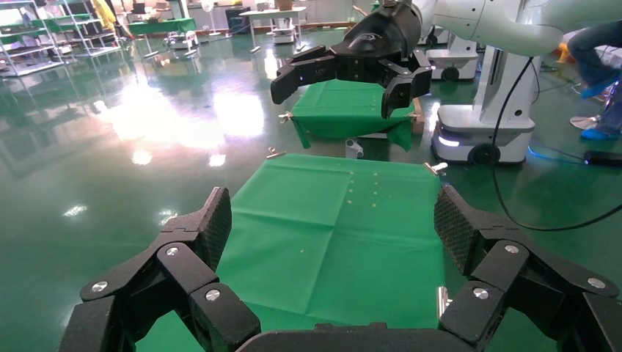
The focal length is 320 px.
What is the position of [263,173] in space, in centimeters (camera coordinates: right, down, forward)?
(-15.1, -2.0, 100.4)

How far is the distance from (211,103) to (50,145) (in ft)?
4.318

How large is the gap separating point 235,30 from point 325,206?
19.612ft

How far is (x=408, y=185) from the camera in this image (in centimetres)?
94.1

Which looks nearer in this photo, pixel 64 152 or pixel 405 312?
pixel 405 312

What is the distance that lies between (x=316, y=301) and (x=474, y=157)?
1.621 m

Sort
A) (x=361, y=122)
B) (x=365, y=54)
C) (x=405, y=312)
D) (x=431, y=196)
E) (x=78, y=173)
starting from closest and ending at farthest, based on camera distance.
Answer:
1. (x=365, y=54)
2. (x=405, y=312)
3. (x=431, y=196)
4. (x=361, y=122)
5. (x=78, y=173)

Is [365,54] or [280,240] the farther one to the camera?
[280,240]

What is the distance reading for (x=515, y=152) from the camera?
1.839m

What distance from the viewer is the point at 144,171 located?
6.765ft

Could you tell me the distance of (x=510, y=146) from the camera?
181.7 centimetres

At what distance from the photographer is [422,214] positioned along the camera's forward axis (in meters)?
0.836

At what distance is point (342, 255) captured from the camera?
72.7 cm

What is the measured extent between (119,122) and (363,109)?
230.9 centimetres

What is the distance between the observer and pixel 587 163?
1863mm

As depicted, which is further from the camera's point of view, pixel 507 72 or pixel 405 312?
pixel 507 72

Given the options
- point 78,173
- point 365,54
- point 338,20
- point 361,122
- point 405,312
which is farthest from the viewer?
point 338,20

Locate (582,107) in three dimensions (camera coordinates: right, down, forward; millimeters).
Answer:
(2247, -604, 2629)

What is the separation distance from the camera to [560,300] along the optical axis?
3.70 inches

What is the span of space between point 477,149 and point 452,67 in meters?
2.020

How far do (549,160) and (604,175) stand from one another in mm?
257

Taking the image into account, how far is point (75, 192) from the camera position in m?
1.867

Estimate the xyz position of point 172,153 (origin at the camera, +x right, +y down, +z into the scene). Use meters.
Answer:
(-0.991, -0.187, 2.257)
